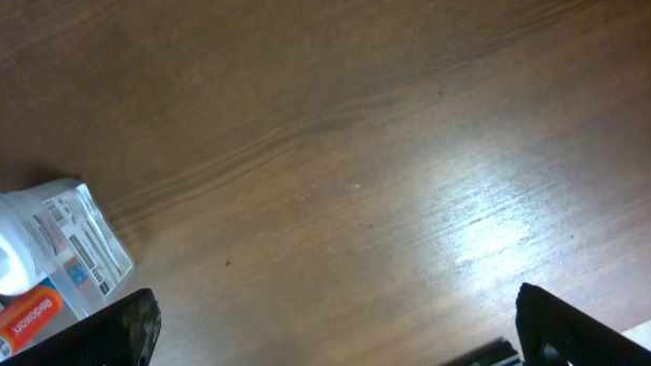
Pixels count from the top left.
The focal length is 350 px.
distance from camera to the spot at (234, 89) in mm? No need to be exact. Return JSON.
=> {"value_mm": 311}
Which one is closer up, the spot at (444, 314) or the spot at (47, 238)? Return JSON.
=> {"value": "spot at (47, 238)"}
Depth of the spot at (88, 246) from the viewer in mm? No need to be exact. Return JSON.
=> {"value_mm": 286}
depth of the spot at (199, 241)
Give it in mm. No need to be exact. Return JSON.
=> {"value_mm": 347}
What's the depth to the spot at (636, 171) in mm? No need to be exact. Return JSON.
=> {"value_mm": 361}
